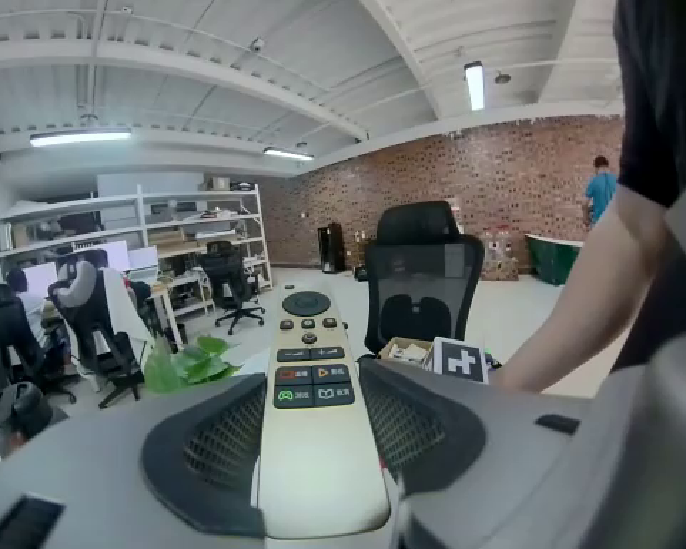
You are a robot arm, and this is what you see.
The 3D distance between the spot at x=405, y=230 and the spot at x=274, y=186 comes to 5.41 m.
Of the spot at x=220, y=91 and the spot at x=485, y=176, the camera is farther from the spot at x=485, y=176.
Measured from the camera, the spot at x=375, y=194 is 4.23 m away.
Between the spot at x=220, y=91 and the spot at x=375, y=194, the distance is 3.28 m.
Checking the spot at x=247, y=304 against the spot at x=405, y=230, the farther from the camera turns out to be the spot at x=247, y=304.
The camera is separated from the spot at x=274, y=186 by 5.38 m.
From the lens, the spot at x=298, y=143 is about 3.29 m away.
